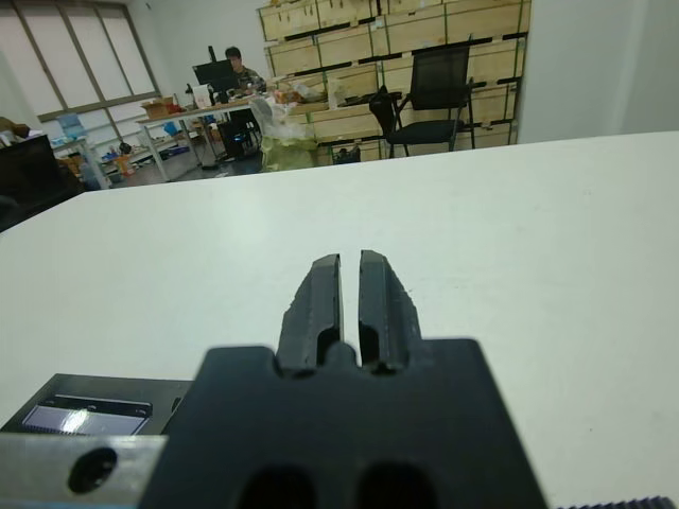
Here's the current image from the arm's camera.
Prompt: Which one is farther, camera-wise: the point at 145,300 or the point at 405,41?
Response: the point at 405,41

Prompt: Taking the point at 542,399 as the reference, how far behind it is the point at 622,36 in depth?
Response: 1675mm

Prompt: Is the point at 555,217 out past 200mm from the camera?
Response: yes

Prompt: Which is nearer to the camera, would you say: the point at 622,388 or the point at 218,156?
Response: the point at 622,388

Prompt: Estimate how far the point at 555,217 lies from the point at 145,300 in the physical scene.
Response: 429mm

